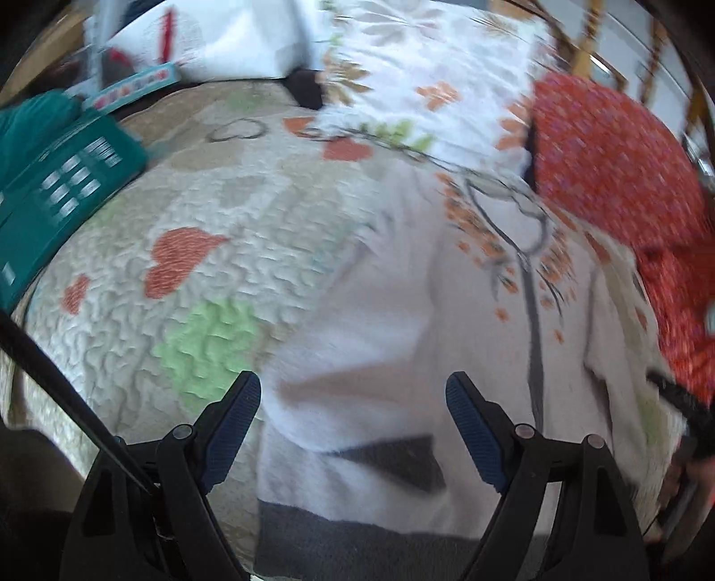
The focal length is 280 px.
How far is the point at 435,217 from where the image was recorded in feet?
1.12

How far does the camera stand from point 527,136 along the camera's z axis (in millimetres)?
429

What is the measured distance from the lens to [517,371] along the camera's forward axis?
0.21 meters

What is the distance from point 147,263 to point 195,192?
0.12 meters

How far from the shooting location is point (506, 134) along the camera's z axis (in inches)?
14.85

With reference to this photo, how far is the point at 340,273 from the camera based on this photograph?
25.4 centimetres

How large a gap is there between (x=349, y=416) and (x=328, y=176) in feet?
1.05

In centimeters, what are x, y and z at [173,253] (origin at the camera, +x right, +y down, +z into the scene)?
(-18.5, -4.7, 23.6)

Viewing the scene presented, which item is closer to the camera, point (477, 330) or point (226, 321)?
point (226, 321)

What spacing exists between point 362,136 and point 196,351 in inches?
17.45

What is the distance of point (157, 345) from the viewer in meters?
0.18

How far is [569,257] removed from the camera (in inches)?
13.29

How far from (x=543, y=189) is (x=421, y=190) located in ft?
1.30

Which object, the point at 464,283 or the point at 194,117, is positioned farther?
the point at 194,117

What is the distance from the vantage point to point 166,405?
0.16 metres

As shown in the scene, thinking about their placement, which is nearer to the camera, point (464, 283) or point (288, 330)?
point (288, 330)

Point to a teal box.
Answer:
(58, 188)

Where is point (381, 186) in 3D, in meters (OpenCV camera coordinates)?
(0.040, -0.162, 0.368)
